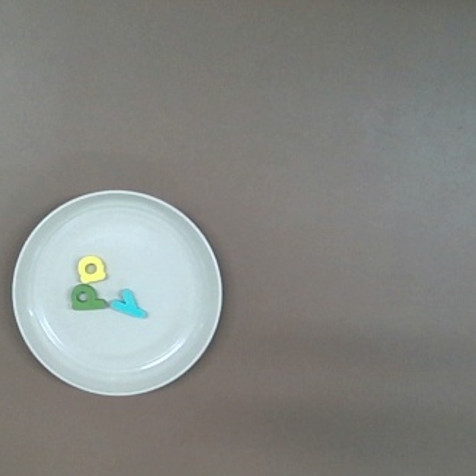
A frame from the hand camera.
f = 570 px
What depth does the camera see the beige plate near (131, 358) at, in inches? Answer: 22.6 in
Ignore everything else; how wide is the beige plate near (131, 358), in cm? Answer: 20.1 cm
